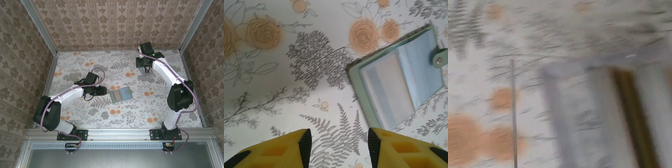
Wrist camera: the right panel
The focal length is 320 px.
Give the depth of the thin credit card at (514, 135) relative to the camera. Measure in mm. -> It's roughly 266 mm from the lens.
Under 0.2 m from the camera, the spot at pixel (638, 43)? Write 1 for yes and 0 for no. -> 0
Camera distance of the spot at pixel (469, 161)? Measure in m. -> 0.258 m or so.
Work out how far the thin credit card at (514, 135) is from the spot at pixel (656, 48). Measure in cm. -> Straight line: 14.5 cm.
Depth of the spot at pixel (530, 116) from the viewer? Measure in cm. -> Roughly 27.0 cm.
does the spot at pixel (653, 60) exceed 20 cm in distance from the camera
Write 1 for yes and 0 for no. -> 1
